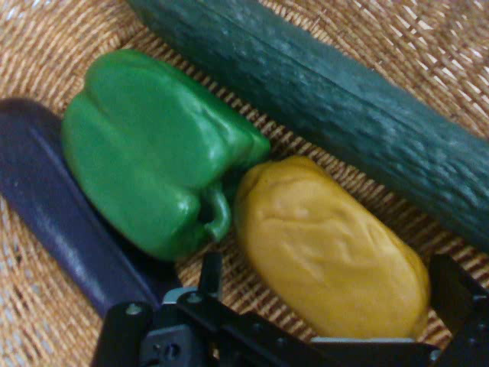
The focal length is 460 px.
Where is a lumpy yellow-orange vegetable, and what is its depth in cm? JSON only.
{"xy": [329, 245], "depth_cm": 16.5}
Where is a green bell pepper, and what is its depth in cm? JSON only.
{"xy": [153, 149], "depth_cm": 18.2}
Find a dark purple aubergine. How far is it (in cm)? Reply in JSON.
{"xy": [54, 207], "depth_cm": 20.3}
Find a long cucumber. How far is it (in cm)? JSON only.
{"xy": [344, 99], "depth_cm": 17.5}
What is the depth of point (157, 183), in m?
0.181
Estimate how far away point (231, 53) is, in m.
0.191
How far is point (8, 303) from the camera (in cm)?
21.6
